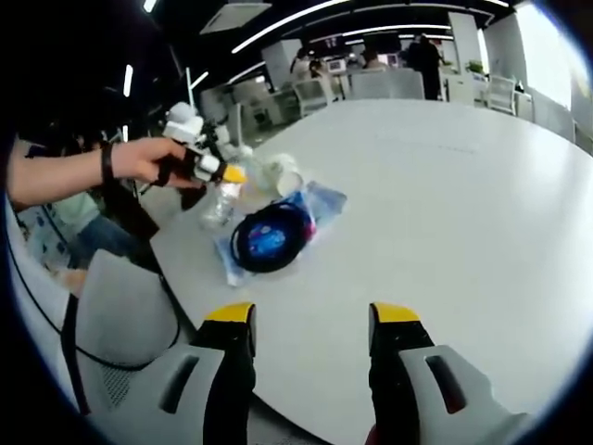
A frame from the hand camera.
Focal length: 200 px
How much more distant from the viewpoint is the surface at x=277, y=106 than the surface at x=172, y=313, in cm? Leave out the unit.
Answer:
331.7
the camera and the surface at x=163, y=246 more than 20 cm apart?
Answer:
Yes.
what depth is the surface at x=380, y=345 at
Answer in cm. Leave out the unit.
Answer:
6.8
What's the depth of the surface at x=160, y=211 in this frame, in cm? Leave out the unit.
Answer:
140.9
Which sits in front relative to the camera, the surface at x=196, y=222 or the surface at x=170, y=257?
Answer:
surface at x=170, y=257
